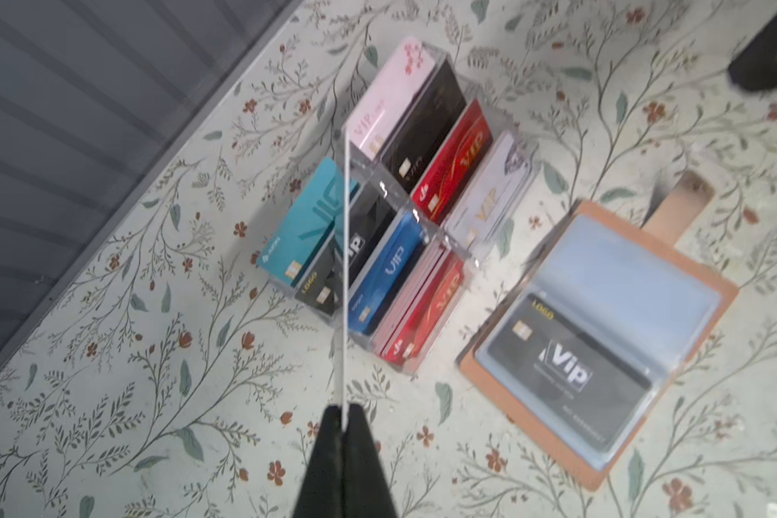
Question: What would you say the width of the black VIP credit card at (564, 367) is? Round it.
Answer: Roughly 5 cm

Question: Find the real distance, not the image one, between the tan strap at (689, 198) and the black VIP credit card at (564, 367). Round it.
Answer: Roughly 14 cm

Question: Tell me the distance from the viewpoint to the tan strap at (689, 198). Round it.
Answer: Roughly 27 cm

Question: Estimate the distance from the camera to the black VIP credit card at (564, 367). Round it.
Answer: Roughly 27 cm

